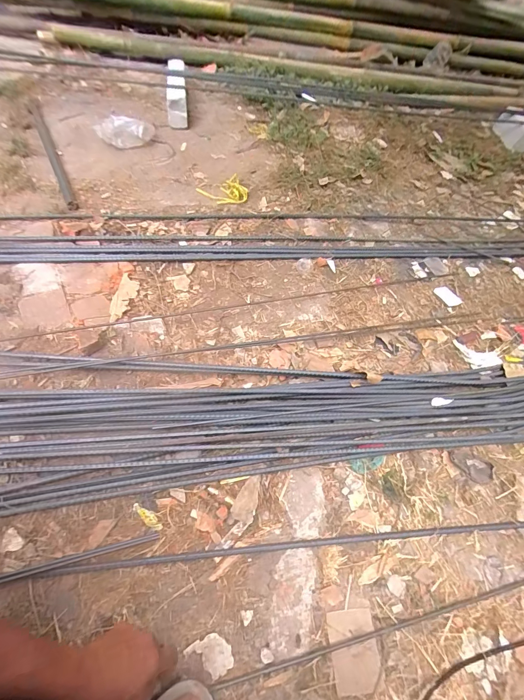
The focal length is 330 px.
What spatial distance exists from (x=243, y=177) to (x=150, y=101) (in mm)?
420

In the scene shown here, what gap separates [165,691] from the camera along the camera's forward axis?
442 millimetres

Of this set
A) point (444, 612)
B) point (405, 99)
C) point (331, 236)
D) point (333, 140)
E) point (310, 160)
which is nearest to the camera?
point (444, 612)

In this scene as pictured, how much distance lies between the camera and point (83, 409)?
597 millimetres

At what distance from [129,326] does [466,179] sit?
1.527 meters

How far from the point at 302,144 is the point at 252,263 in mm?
682

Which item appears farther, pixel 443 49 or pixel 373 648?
pixel 443 49

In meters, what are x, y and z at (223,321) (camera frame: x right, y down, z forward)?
(-0.095, -0.071, 0.803)

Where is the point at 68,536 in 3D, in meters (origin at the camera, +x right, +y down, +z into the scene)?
(-0.319, 0.307, 0.535)

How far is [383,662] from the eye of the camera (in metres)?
0.503

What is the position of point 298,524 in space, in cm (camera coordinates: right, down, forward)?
(6.6, 31.6, 59.0)

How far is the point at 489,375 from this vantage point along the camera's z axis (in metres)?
0.793

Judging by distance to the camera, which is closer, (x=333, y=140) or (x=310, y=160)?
(x=310, y=160)

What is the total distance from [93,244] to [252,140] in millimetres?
787

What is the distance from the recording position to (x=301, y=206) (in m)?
1.048

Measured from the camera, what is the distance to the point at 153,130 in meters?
1.023

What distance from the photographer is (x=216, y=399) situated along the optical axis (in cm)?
65.2

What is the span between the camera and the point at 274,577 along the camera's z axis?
0.544 meters

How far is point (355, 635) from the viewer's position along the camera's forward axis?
1.691 ft

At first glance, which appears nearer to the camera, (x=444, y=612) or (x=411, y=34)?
(x=444, y=612)

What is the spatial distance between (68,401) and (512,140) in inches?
83.60

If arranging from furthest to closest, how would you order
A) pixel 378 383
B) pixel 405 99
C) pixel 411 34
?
pixel 411 34 > pixel 405 99 > pixel 378 383

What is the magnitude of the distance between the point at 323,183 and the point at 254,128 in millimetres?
405
